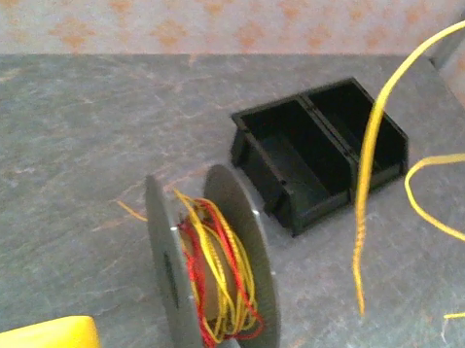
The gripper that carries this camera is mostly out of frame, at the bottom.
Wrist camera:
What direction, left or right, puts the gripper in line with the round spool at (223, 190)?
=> left
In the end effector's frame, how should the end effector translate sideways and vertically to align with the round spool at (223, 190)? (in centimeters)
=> left by 5.7 / down by 8.2
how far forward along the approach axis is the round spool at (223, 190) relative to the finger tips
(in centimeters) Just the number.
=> 25.6
